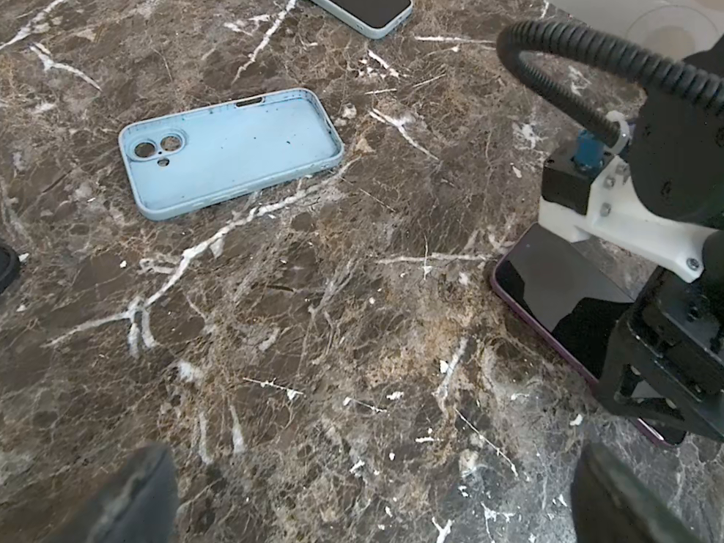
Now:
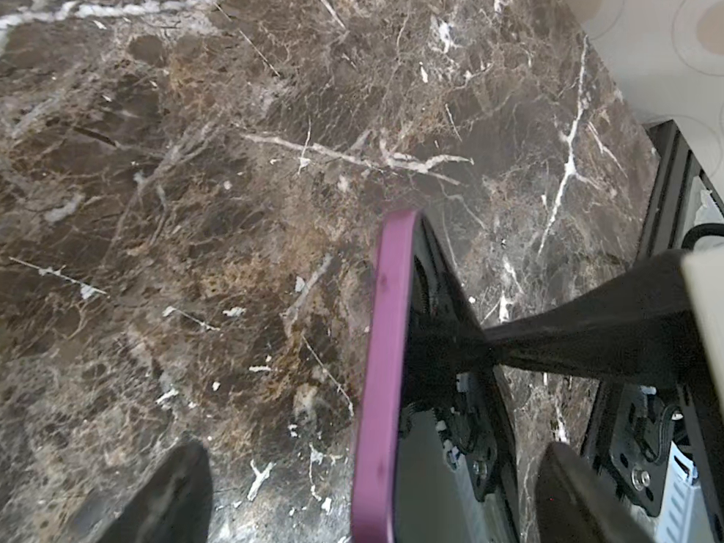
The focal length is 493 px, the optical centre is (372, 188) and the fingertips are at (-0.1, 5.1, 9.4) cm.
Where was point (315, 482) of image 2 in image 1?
[494, 538]
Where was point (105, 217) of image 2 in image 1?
[294, 340]
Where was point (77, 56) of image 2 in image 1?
[262, 240]
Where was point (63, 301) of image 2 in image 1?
[277, 403]
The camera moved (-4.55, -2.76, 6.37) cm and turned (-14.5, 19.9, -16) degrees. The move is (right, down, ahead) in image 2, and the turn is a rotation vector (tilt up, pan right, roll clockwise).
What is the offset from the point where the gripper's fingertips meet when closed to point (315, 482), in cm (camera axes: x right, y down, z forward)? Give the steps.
Same point in image 1: (494, 538)
Lens distortion: small
Corrected for the turn = (494, 538) rotated by (14.5, -19.9, 16) degrees = (244, 373)
Disparity in y = 373 - 482 = -109 px
Pixels from centre = 373 - 188 = 185 px
Depth = (focal length * move down - pixels from centre * move ahead) / disparity = (493 * (-2.76) - 185 * 6.37) / (-109) = (-1360.68 - 1178.45) / (-109) = -2539.13 / (-109) = 23.3 cm
Right of the camera ~ -2.7 cm
Down from the camera ~ 13.0 cm
Offset = (right, down, depth) - fingertips = (-2.7, 13.0, 23.3) - (-0.1, 5.1, 9.4) = (-2.6, 7.9, 13.9) cm
Between the fingers? no
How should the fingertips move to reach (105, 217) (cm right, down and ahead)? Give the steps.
Same point in image 1: (294, 340)
Lens distortion: small, but non-square pixels can throw off triangulation
Depth ~ 20.4 cm
Right of the camera = (x - centre x) * depth / focal length = (105 - 372) * 20.4 / 493 = -11.0 cm
Down from the camera = (y - centre y) * depth / focal length = (217 - 188) * 20.4 / 493 = 1.2 cm
Offset = (right, down, depth) - fingertips = (-11.0, 1.2, 20.4) - (-0.1, 5.1, 9.4) = (-10.9, -3.9, 11.0) cm
Between the fingers? no
